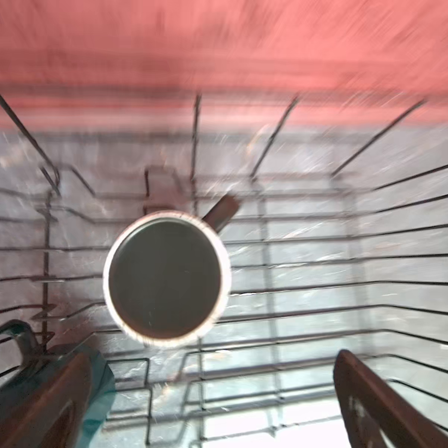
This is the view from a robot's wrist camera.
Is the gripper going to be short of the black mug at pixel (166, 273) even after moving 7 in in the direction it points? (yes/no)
No
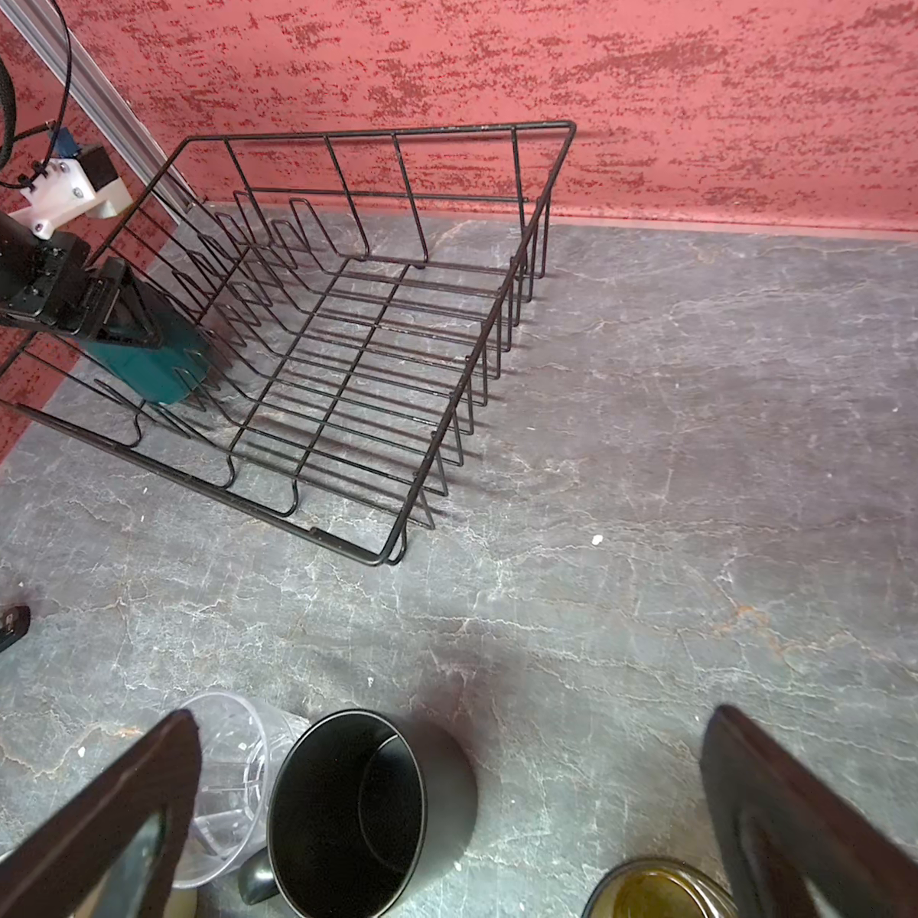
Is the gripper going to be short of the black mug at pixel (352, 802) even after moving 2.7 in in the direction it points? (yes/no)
Yes
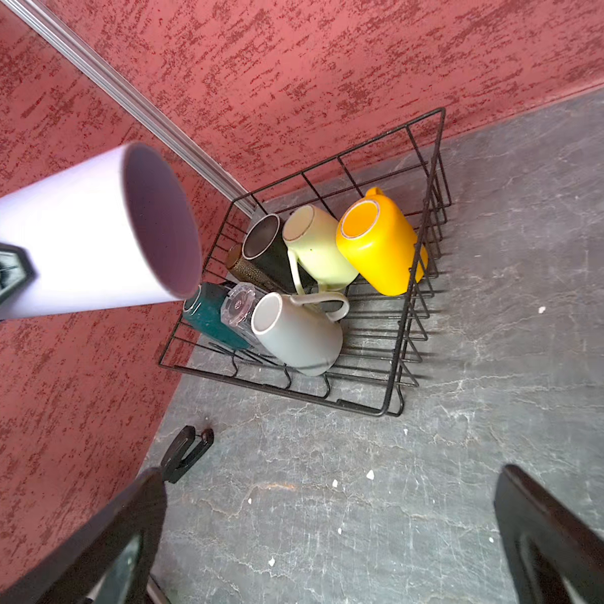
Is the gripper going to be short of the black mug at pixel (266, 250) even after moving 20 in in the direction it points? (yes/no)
No
